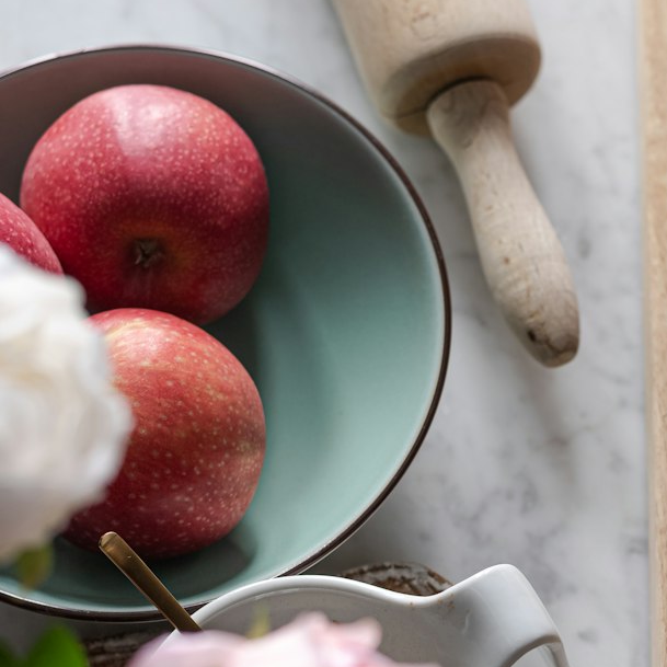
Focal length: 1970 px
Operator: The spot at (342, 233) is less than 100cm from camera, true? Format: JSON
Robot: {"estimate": true}
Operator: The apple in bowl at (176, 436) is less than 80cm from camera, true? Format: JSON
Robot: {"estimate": true}
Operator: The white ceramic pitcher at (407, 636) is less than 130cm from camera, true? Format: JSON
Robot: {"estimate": true}
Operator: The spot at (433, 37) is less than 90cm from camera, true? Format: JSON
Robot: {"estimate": true}
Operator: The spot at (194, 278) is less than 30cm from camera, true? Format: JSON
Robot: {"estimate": false}
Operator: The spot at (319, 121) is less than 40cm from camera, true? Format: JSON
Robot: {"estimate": false}
